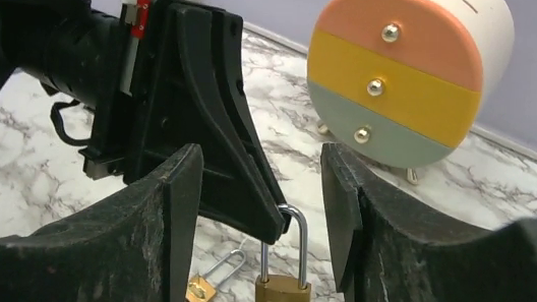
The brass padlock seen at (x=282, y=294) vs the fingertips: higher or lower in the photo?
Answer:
In the photo, the brass padlock seen at (x=282, y=294) appears lower than the fingertips.
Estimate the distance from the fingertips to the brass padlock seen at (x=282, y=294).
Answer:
Something like 10.1 centimetres.
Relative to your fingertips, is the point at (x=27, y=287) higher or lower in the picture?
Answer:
The point at (x=27, y=287) is lower in the picture.
